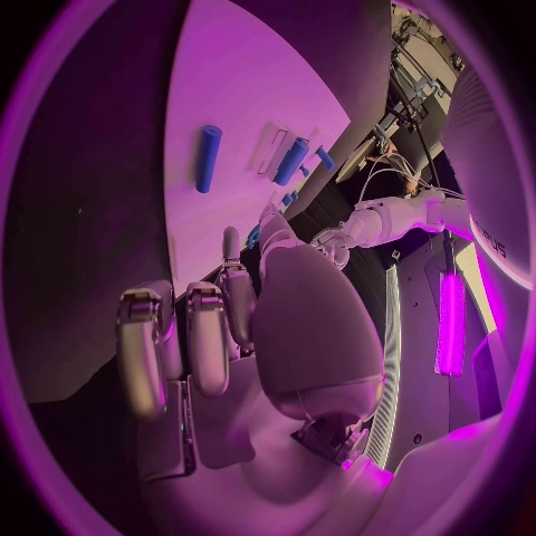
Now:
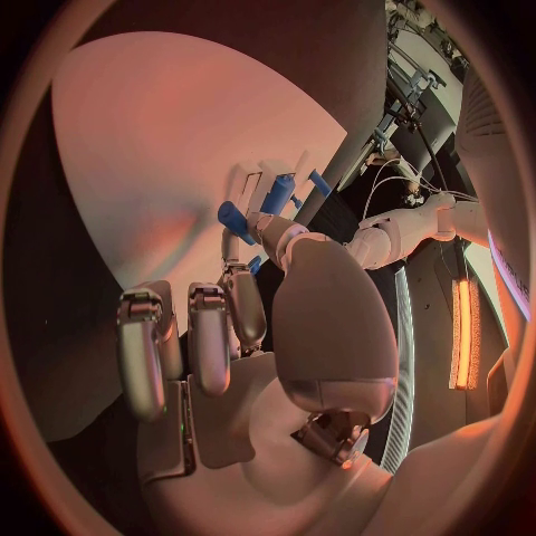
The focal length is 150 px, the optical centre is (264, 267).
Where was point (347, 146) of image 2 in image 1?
[350, 134]
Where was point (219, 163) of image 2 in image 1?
[260, 115]
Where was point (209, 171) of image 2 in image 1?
[253, 118]
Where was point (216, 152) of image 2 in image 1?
[260, 106]
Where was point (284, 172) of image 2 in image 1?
[301, 136]
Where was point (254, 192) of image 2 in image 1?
[279, 146]
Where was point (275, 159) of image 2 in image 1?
[294, 126]
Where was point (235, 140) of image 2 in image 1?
[273, 101]
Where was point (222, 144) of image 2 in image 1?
[266, 102]
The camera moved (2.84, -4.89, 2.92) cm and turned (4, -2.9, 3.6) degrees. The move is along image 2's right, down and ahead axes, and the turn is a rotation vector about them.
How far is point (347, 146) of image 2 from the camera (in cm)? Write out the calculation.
Match in image 1: (350, 134)
Lens distortion: too large to triangulate
Depth ≈ 33.0 cm
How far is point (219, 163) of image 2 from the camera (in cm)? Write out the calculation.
Match in image 1: (260, 115)
Lens distortion: too large to triangulate
Depth ≈ 9.8 cm
